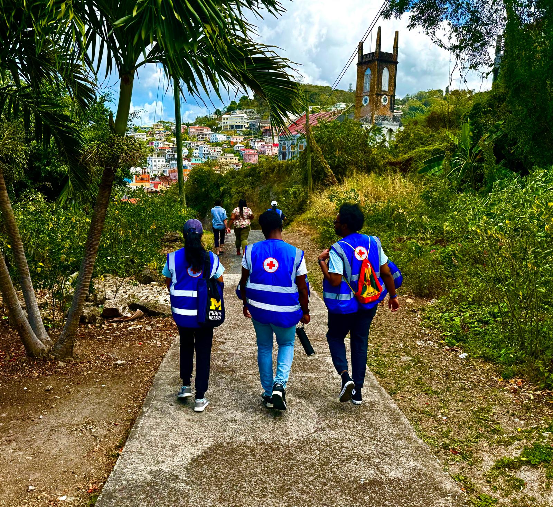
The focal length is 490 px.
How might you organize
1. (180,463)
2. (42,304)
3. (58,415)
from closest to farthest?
1. (180,463)
2. (58,415)
3. (42,304)

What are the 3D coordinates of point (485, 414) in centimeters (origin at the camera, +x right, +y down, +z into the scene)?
(180, 138, 418)

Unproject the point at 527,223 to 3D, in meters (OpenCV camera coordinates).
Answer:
(2.25, -0.27, 4.36)

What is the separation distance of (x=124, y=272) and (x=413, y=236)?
21.5ft

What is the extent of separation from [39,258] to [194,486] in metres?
4.32

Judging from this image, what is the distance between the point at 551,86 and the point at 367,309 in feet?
19.8

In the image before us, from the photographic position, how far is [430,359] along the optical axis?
5.62 metres

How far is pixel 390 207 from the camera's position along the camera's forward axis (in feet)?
45.5

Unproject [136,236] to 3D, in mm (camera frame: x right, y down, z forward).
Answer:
(-2850, -355, 9875)

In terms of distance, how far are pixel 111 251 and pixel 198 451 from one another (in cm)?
485

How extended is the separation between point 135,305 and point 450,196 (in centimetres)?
874

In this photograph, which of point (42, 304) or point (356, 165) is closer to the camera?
point (42, 304)

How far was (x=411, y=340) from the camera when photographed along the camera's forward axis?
6332mm

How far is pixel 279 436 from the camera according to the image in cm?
372

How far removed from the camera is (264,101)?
5.03 m

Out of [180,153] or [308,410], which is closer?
[308,410]

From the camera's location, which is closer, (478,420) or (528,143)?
(478,420)

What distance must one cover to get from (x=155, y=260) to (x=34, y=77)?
4.15 metres

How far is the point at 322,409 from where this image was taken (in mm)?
4203

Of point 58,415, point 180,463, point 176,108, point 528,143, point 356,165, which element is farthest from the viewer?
point 356,165

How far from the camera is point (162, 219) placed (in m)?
12.8

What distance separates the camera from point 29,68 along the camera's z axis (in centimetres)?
502

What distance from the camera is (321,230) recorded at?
14.1m
